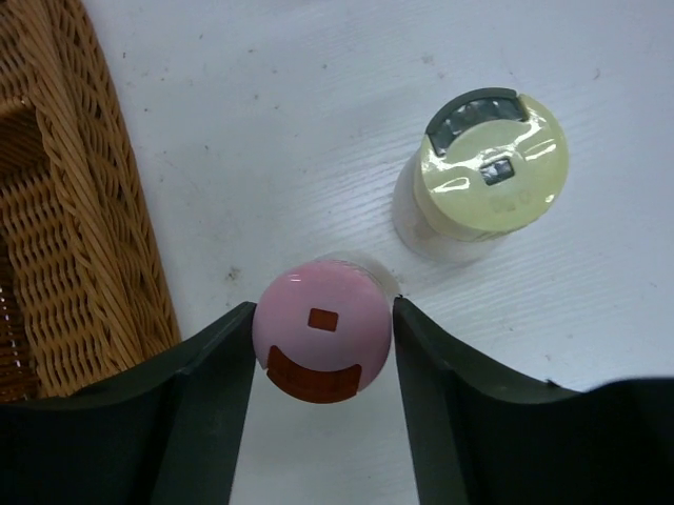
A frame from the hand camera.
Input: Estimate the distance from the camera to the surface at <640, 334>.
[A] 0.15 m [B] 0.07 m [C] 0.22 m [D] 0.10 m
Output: C
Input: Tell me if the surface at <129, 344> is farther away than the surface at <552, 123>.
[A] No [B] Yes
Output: B
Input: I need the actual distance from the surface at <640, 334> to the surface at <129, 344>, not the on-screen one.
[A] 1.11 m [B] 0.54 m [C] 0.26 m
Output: C
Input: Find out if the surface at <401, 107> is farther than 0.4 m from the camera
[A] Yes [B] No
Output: B
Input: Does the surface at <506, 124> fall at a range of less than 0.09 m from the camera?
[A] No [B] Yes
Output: A
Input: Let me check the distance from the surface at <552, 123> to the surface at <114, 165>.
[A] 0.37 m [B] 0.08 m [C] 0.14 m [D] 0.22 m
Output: D
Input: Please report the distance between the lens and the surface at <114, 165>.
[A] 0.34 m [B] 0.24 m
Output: B
